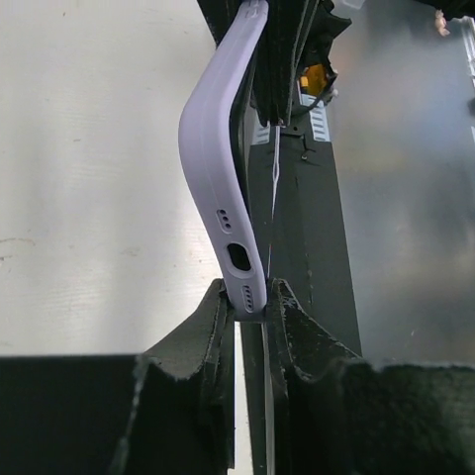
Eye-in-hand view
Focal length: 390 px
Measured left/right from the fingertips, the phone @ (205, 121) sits 1.0 centimetres to the left.
